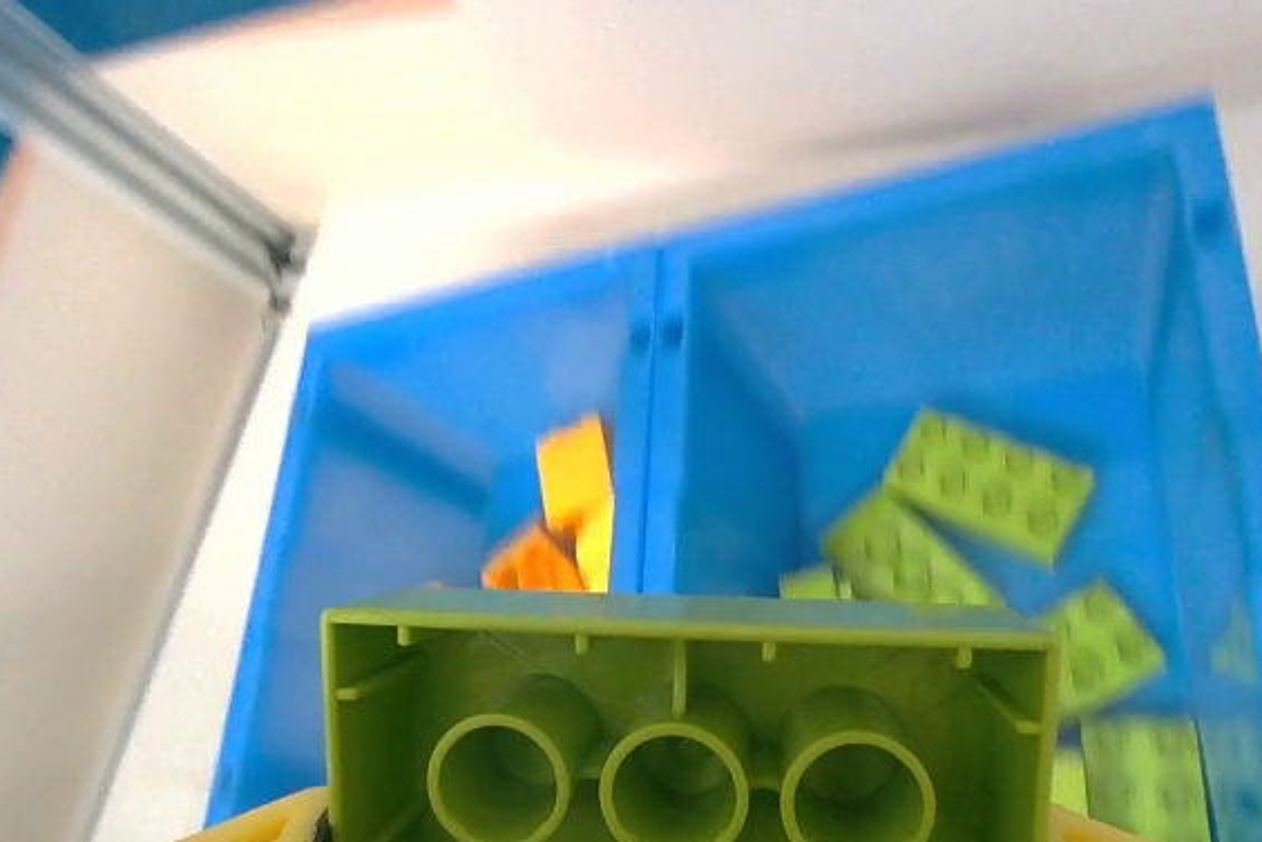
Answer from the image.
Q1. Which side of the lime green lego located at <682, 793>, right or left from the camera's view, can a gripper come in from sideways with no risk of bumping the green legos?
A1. Left.

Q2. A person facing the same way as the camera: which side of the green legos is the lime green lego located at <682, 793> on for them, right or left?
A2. Left.

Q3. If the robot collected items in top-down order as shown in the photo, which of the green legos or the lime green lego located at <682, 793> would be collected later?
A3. The lime green lego.

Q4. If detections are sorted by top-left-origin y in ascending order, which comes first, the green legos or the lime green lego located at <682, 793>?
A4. The green legos.

